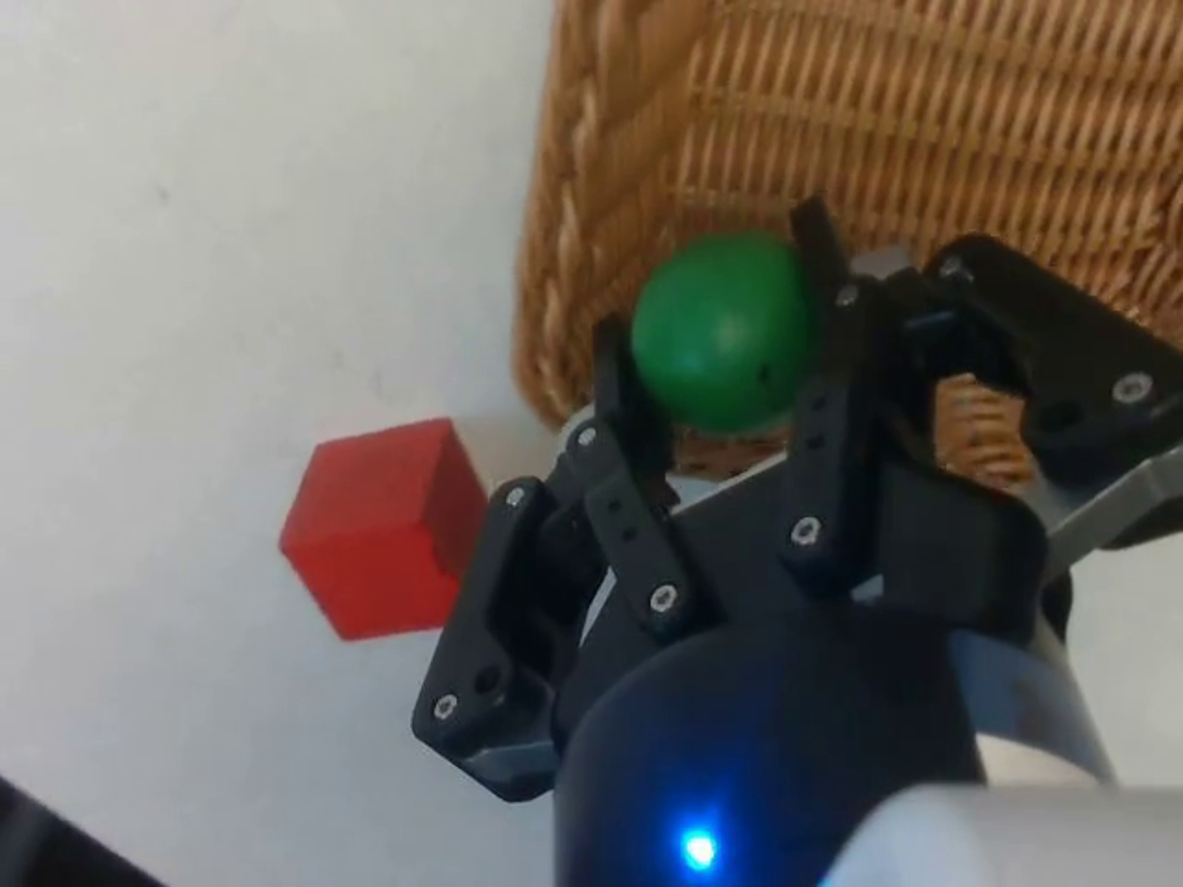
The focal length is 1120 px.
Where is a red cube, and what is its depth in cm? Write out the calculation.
Position in the image: (389, 509)
Edge pixels: (365, 435), (406, 631)
Apparent span = √((406 − 365)² + (631 − 435)²) = 200 px
Actual span ≈ 6.6 cm
Distance from the camera = focal length × actual span ÷ apparent span = 1120 × 6.6 ÷ 200 = 37.0 cm
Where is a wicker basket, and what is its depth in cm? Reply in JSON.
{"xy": [1021, 121], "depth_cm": 28.1}
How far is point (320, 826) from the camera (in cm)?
54.0
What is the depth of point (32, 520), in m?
0.420
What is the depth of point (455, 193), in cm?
32.1
